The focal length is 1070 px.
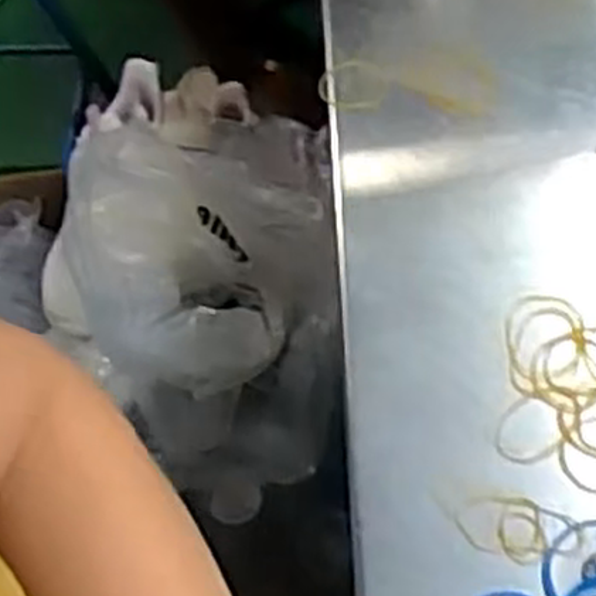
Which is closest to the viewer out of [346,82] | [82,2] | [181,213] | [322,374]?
[346,82]

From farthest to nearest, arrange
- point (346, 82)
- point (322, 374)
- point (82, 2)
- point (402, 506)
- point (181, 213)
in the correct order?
1. point (82, 2)
2. point (181, 213)
3. point (322, 374)
4. point (346, 82)
5. point (402, 506)

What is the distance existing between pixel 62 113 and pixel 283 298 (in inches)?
27.80

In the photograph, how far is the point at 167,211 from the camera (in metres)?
0.876

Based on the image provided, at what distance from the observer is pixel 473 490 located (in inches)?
19.12

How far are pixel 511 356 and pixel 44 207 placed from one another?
0.629 meters

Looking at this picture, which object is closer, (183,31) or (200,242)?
(200,242)

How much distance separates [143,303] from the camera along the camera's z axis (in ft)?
2.688

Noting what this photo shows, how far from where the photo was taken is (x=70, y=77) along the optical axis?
141.3 cm

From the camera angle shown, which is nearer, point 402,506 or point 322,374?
point 402,506

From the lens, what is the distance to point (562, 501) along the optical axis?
47.7cm

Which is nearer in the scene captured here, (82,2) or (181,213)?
(181,213)

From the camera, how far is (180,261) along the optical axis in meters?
0.891

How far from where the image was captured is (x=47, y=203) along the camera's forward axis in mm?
1027

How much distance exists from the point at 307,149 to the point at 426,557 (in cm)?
46.8

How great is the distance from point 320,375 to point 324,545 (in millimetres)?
150

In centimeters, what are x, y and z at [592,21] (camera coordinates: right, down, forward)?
(16.4, -15.4, 63.2)

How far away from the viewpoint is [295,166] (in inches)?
34.74

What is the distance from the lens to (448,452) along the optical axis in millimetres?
498

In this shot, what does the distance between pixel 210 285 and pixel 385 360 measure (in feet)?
1.236

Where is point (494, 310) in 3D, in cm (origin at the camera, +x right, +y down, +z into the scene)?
(9.5, 0.7, 53.1)

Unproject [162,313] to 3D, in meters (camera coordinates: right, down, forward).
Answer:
(-0.105, 0.012, 0.820)

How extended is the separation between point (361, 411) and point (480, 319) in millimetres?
74
